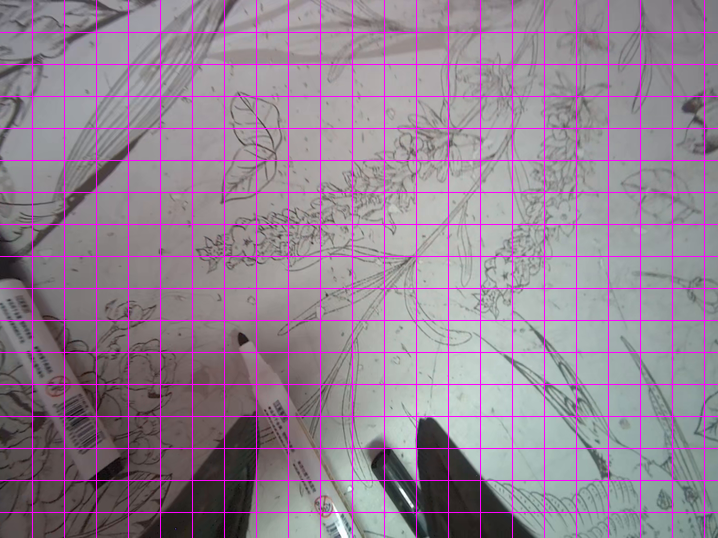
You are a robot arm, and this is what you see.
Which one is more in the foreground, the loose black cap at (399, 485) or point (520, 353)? The loose black cap at (399, 485).
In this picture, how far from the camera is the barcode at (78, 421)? 0.13 m.
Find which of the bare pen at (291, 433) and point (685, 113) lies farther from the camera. Point (685, 113).
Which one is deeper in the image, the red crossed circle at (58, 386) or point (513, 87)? Point (513, 87).
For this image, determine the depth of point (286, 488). 0.15 m.
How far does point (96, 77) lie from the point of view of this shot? 0.17 m.
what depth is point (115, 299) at 0.15 m.
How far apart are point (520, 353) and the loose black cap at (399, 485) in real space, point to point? 0.09 m.
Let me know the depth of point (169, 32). 0.18 m.
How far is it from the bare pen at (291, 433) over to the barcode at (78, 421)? 0.10 m.
